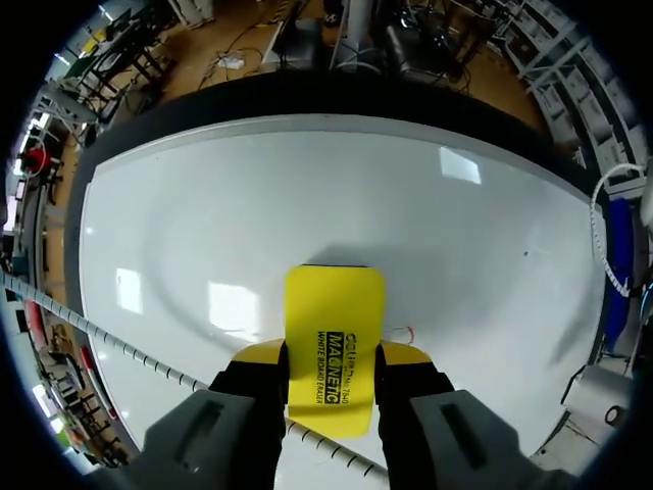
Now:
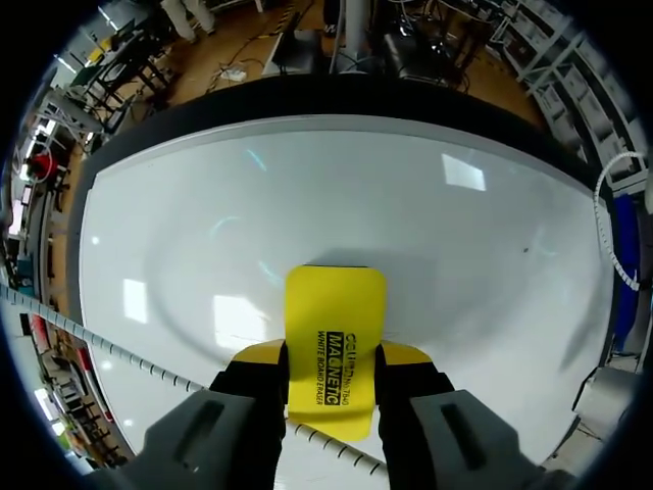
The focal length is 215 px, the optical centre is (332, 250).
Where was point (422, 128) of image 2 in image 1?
[424, 127]
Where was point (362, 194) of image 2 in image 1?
[362, 191]
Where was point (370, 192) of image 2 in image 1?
[370, 189]
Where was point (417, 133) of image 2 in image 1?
[418, 132]
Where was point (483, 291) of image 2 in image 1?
[475, 289]
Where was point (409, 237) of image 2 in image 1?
[407, 234]
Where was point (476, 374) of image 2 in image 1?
[467, 368]
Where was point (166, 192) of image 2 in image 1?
[165, 183]
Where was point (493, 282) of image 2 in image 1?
[486, 280]
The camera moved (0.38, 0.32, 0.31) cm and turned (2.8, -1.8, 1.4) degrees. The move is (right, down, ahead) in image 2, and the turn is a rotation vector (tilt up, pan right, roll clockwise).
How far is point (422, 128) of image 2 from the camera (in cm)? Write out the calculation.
In image 1: (424, 127)
Lens distortion: too large to triangulate
Depth ≈ 13.5 cm
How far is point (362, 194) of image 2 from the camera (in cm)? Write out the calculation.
In image 1: (362, 191)
Lens distortion: small
Corrected for the turn = (362, 191) rotated by (-2.8, 1.8, -1.4) degrees = (367, 201)
Parallax in y = 201 − 194 = 7 px, too small to triangulate
Depth ≈ 13.2 cm
